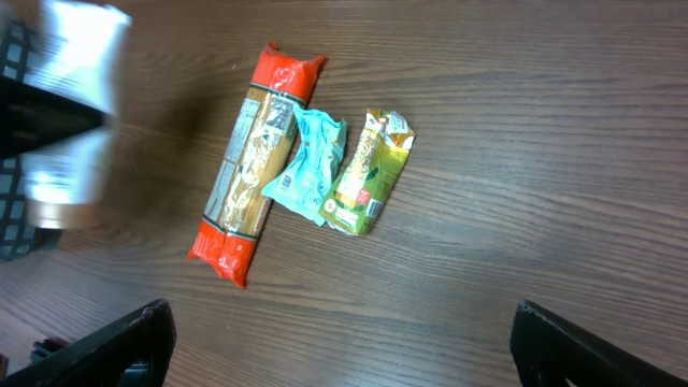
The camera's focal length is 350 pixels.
Operator: Tell me the gap between the fingertips and the green packet @ <357, 197>.
Robot: 0.275 meters
